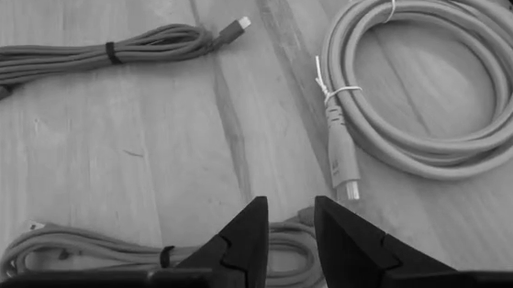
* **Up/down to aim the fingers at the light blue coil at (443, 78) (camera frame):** up
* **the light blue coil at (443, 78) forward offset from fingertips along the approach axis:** 4.2 in
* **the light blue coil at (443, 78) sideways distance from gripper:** right: 4.4 in
